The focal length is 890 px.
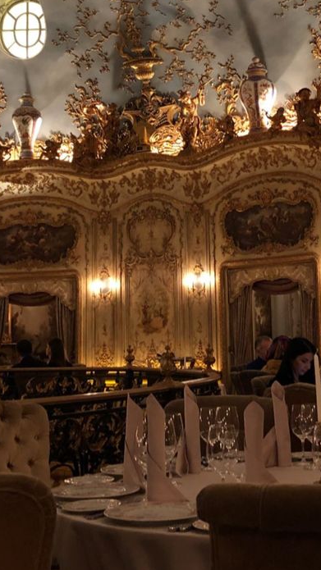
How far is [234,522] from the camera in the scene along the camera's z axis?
77.0 inches

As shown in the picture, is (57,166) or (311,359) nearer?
(311,359)

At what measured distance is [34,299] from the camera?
653 inches

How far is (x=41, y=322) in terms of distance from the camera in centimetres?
1669

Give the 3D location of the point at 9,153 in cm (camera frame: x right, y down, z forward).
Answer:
(-282, -246, 1673)

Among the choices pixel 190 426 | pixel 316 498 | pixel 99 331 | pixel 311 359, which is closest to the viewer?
pixel 316 498

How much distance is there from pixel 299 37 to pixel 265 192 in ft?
8.40

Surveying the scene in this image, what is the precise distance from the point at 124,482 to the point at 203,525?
93 cm

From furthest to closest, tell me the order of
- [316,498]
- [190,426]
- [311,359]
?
[311,359] → [190,426] → [316,498]

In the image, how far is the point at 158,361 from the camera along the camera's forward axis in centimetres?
1517

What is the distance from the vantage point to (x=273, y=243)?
14400mm

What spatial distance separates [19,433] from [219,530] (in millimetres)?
2348

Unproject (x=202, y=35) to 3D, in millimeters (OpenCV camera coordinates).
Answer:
(699, -4213, 14779)

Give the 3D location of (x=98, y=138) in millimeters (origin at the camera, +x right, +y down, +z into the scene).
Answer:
(-1111, -2646, 15996)

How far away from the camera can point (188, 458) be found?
3.95 meters

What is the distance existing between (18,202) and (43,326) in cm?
233

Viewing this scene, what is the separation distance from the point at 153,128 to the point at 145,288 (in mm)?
2806

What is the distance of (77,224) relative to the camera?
53.6 ft

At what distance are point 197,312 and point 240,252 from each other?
1275mm

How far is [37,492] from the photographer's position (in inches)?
88.3

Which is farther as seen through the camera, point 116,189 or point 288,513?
point 116,189

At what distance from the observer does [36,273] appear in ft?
54.3

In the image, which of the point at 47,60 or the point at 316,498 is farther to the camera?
the point at 47,60
